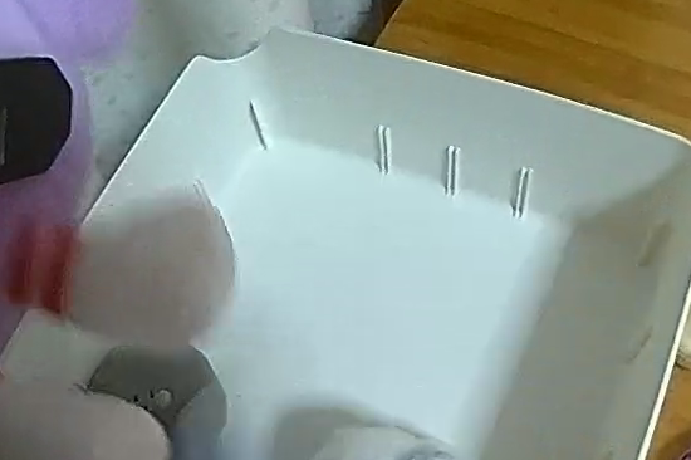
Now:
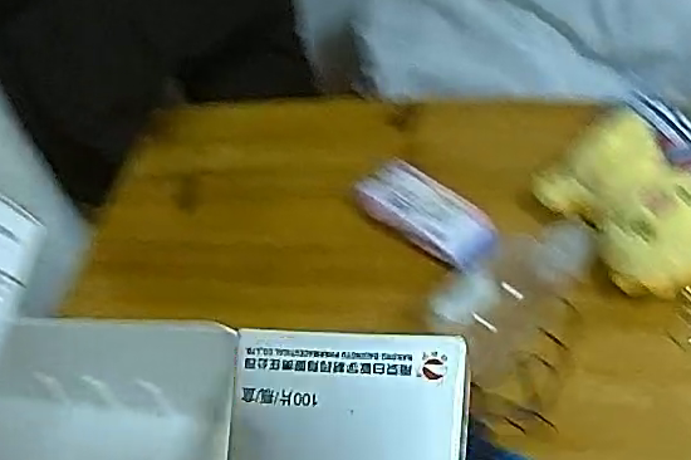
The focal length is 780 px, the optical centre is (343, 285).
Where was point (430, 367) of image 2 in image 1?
moved
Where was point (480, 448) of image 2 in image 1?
out of view
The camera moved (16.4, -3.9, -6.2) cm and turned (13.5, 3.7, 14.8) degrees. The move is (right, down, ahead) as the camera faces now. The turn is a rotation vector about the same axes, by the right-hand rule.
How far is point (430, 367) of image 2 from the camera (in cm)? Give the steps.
In image 1: it moved, so can't triangulate
Depth by eye ≈ 10.8 cm
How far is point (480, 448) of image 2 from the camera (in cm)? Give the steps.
In image 1: out of view, so can't triangulate
Depth by eye ≈ 38.9 cm
